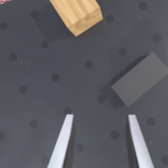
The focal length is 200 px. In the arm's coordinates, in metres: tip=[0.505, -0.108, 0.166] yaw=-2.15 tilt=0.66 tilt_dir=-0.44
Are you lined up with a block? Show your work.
Block: at (140, 79)
Spot straight below the gripper: (110, 105)
Offset right in the image ≈ 0.037 m
Offset up in the image ≈ 0.034 m
Image right, in the arm's axes = (cos(yaw), sin(yaw)) = (cos(-2.15), sin(-2.15)) = (-0.547, -0.837)
Image up, in the arm's axes = (-sin(yaw), cos(yaw)) = (0.837, -0.547)
Move = offset right × image right + offset up × image up = 0.037 × (-0.547, -0.837) + 0.034 × (0.837, -0.547) = (0.008, -0.050) m
New position = tip + move = (0.505, -0.108) + (0.008, -0.050) = (0.513, -0.158) m
Distance to move = √(0.008² + (-0.050)²) = 0.051 m
Lined up (within 0.02 m)? 0.051 ≥ 0.02, so no
